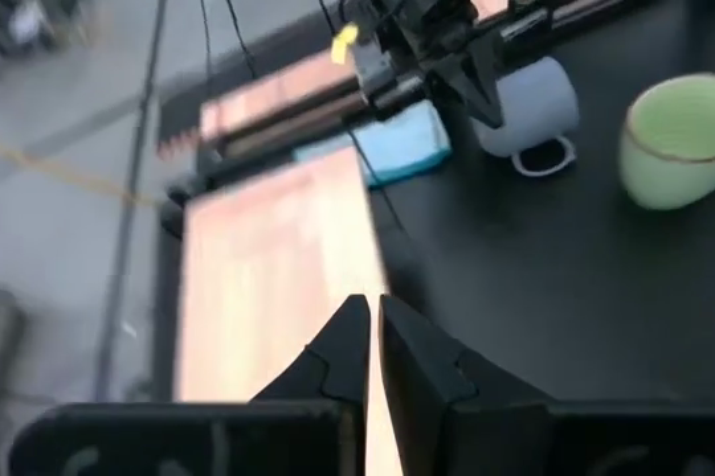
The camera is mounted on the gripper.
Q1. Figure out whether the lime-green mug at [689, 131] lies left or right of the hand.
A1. Right

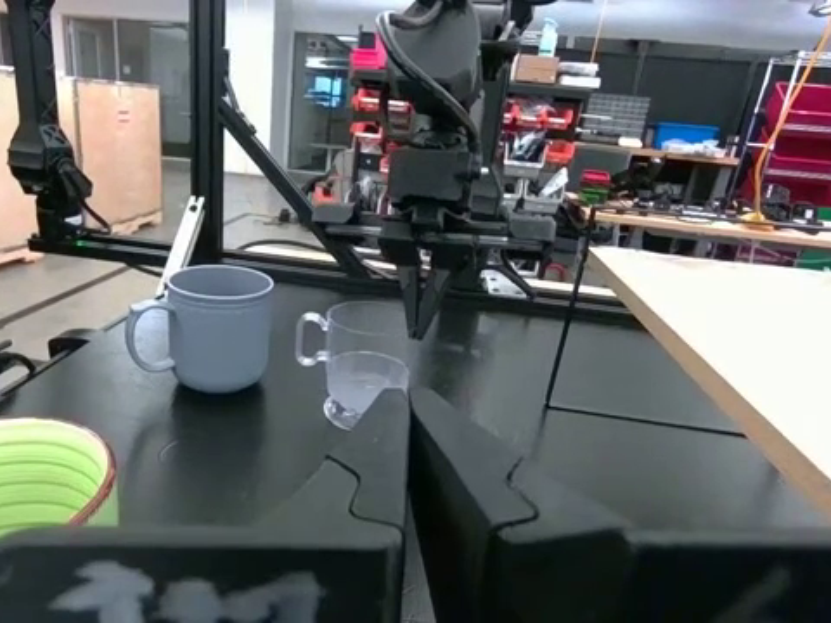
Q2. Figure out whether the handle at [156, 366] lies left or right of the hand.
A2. Left

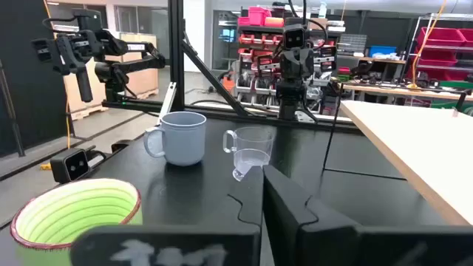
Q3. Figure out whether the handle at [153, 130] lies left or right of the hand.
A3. Left

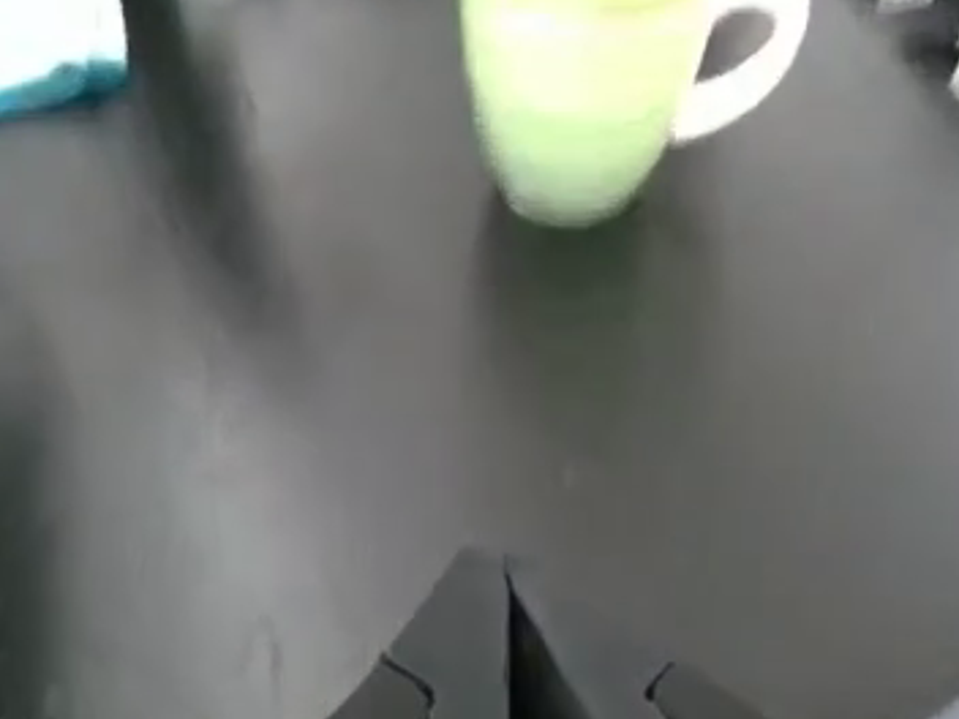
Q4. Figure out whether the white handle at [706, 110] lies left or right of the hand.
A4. Right

